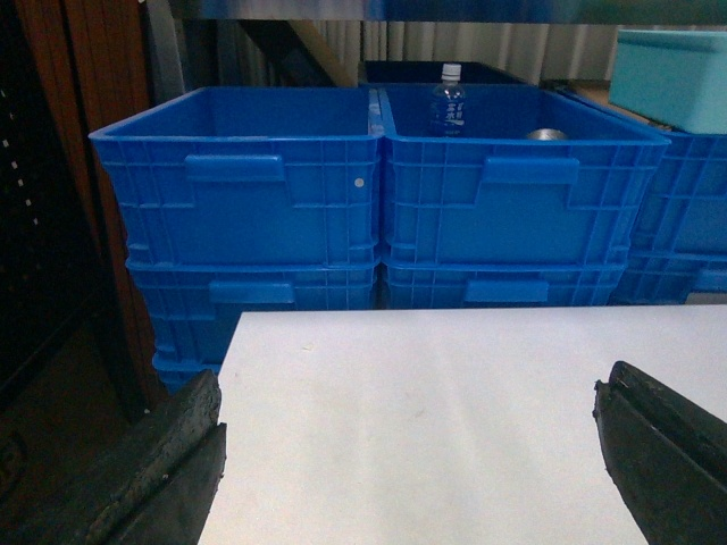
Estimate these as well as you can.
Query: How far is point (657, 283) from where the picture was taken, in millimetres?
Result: 635 millimeters
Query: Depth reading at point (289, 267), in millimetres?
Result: 560 millimeters
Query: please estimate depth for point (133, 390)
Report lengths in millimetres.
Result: 1039 millimeters
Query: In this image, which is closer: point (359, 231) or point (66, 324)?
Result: point (359, 231)
